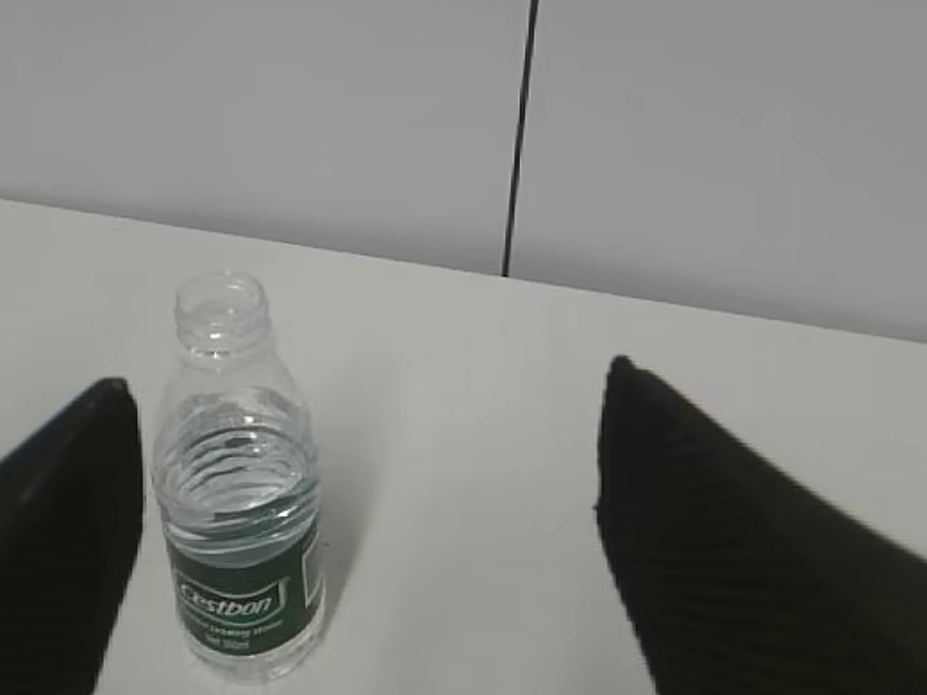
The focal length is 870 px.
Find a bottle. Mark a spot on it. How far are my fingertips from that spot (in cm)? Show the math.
Where the fingertips would meet: at (370, 418), depth ≈ 12.1 cm
Bottle: at (234, 449), depth ≈ 29.8 cm
Forward = object depth - fingertip depth = 29.8 - 12.1 = 17.7 cm
Right of the fingertips ≈ -4.8 cm
Down from the fingertips ≈ 4.8 cm
Total distance = √(forward² + right² + down²) = √(17.7² + (-4.8)² + 4.8²) = 19.0 cm
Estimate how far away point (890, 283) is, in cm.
52.8
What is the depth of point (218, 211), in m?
0.622
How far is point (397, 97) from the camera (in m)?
0.540
